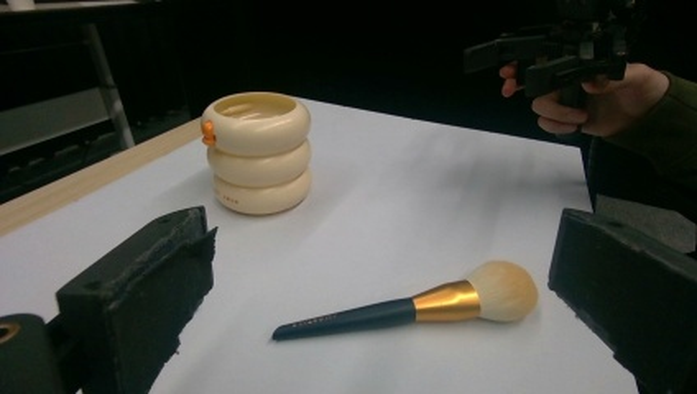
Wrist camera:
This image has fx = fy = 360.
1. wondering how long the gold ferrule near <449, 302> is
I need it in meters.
0.046
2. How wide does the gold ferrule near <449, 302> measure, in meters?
0.025
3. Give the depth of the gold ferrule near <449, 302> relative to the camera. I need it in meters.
0.251
